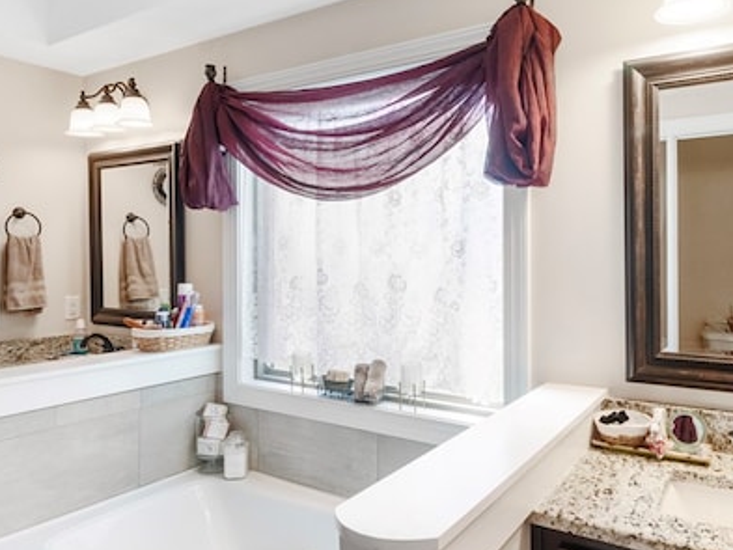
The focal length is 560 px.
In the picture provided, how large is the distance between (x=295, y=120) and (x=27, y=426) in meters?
1.44

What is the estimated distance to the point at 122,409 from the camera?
236 cm

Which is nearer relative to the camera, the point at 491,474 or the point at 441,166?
the point at 491,474

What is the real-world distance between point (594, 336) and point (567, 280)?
191 mm

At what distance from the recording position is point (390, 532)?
0.87 metres

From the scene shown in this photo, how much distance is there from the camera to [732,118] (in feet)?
4.74

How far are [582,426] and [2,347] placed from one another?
2779mm

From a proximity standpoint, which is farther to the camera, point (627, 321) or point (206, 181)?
point (206, 181)

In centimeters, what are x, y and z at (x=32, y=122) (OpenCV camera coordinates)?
(-167, -78, 310)

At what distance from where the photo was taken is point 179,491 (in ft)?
7.90

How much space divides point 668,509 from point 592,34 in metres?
1.35

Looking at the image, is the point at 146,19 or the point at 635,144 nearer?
the point at 635,144

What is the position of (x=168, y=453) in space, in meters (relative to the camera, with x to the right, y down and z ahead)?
(-0.82, 0.76, 2.52)

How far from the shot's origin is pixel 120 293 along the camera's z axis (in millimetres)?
3068

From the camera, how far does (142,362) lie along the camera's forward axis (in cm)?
240

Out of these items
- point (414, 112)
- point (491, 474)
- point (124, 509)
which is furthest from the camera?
point (124, 509)

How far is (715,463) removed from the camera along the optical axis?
4.40ft

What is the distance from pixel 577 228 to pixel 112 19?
6.69 feet

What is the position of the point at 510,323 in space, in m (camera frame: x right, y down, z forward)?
(0.48, 0.16, 1.81)

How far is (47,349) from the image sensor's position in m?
3.15

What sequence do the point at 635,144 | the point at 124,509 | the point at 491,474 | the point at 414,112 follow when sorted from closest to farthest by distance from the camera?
the point at 491,474 → the point at 635,144 → the point at 414,112 → the point at 124,509

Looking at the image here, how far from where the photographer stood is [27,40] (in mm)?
2716

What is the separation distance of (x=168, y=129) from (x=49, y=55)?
69cm
